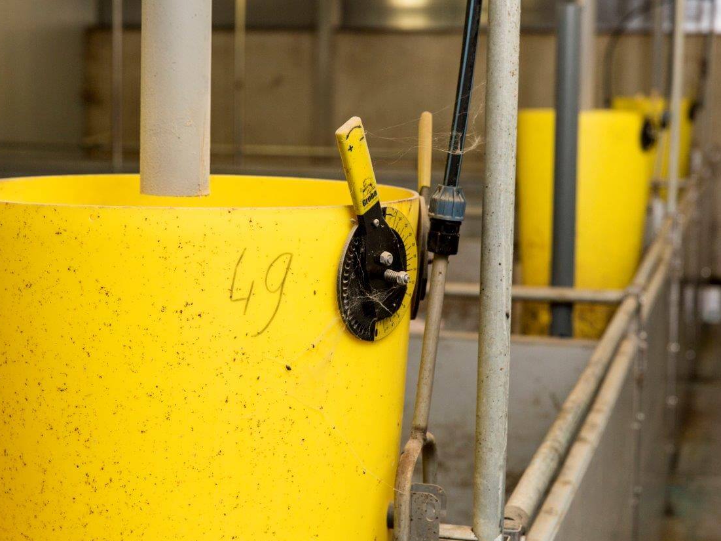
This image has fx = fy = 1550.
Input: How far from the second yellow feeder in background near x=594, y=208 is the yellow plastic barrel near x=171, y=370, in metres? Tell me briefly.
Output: Just about 2.88 m.
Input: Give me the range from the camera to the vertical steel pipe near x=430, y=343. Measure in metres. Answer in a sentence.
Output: It's roughly 1.90 m from the lens.
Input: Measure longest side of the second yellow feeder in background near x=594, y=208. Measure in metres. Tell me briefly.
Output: Roughly 0.64 m at its longest.
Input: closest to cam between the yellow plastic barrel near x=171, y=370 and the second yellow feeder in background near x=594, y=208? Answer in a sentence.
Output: The yellow plastic barrel is in front.
